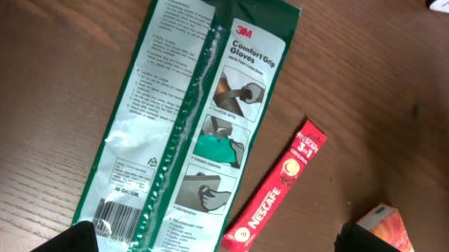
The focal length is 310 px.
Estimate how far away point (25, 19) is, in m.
0.252
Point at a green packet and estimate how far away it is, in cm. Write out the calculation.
Position in the image: (218, 28)
Edge pixels: (117, 102), (250, 148)
Size in the image = √((250 − 117)² + (148 − 102)²) = 141 px
True size ≈ 13.1 cm
Depth = focal length × true size / size in the image = 310 × 13.1 / 141 = 28.8 cm
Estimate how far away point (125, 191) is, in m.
0.270
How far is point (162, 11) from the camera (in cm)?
27.3
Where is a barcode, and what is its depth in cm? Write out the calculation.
Position in the image: (117, 216)
Edge pixels: (94, 214), (134, 227)
Size in the image = √((134 − 94)² + (227 − 214)²) = 42 px
True size ≈ 3.6 cm
Depth = focal length × true size / size in the image = 310 × 3.6 / 42 = 26.6 cm
